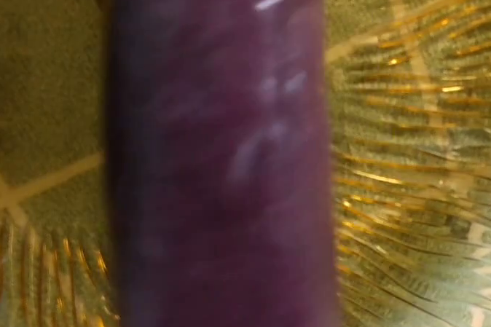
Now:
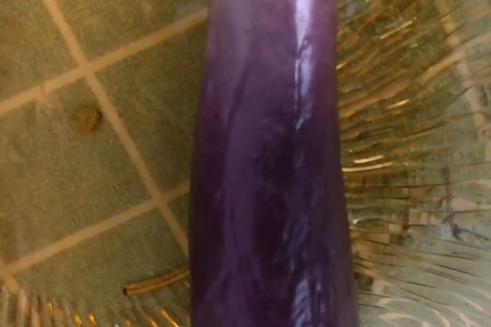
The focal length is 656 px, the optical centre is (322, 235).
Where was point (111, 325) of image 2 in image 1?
hidden
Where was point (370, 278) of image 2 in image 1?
[467, 223]
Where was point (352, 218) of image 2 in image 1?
[450, 145]
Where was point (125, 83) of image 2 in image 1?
out of view
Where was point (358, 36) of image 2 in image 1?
out of view
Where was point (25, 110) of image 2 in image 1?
out of view
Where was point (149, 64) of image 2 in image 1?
out of view
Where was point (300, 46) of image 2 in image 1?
out of view
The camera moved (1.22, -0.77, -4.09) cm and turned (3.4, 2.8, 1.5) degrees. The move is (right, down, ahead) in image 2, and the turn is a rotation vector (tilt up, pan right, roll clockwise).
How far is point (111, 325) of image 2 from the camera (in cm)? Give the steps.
Match in image 1: hidden, so can't triangulate
Estimated depth: about 18.7 cm
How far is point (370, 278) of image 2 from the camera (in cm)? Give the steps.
Match in image 1: (467, 223)
Lens distortion: small
Without the rotation = (467, 223) rotated by (-3.4, -2.8, -1.5) degrees = (434, 259)
Disparity in x = 434 - 370 = 64 px
Pixels from centre = 434 - 322 = 112 px
Depth = (focal length * move right - pixels from centre * move ahead) / disparity = (656 * 1.22 - 112 * (-4.09)) / 64 = (800.32 - (-458.08)) / 64 = 1258.4 / 64 = 19.7 cm
